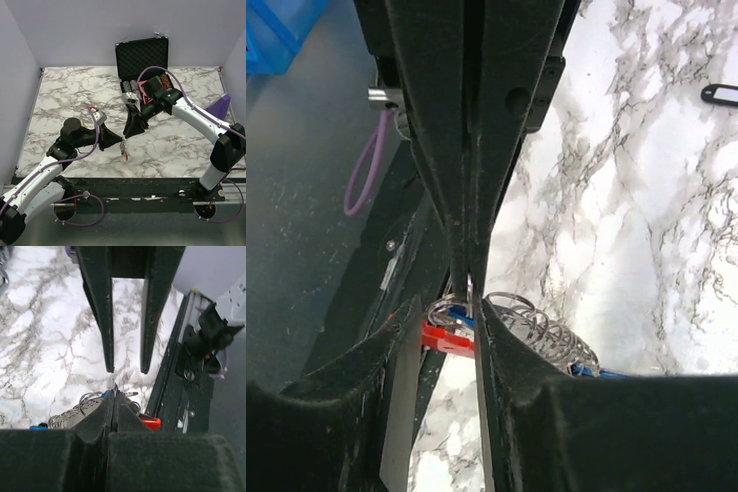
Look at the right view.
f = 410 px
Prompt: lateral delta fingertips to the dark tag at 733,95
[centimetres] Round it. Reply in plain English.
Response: In the left-right direction, the dark tag at 733,95 is displaced from the claw by 25 centimetres right.

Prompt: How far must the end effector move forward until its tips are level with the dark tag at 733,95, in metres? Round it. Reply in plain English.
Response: The along-axis distance from the fingertips to the dark tag at 733,95 works out to 0.26 metres.

